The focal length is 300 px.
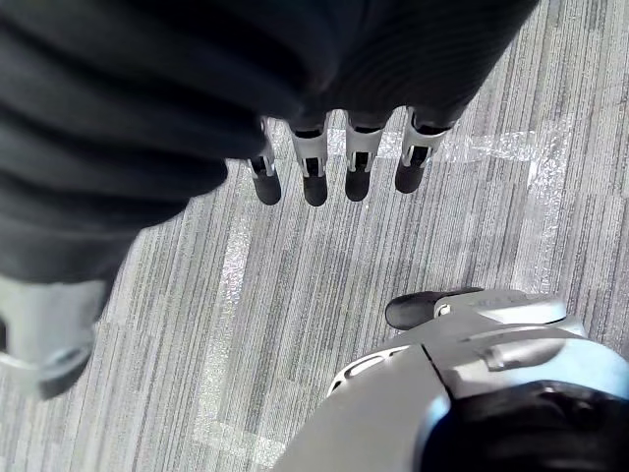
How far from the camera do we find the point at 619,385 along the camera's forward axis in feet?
0.34

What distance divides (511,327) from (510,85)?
0.57 metres

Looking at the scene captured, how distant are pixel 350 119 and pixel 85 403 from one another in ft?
3.12

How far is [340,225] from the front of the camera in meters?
0.59

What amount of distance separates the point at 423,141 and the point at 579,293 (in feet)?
1.83

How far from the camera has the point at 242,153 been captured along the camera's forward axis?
0.234 feet

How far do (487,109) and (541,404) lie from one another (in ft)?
1.91

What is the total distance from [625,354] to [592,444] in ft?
1.94

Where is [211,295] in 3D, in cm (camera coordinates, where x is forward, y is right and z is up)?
(65.9, -21.0, -10.7)

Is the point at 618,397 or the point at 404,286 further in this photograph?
the point at 404,286

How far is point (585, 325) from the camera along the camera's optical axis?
0.49 metres

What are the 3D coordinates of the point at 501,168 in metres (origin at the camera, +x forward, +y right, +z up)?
(0.524, 0.345, 0.139)

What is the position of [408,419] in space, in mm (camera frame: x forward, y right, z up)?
(102, 35, -59)

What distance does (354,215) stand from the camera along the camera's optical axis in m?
0.58

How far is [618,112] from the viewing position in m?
0.48

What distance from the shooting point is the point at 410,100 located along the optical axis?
8.3cm

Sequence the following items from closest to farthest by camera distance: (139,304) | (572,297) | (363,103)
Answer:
1. (363,103)
2. (572,297)
3. (139,304)

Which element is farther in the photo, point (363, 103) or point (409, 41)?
point (363, 103)

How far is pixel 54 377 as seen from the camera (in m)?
0.09

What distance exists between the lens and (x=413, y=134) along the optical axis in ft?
0.41

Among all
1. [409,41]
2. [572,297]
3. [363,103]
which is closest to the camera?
[409,41]

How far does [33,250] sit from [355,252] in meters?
0.54

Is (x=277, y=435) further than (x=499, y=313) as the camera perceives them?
Yes
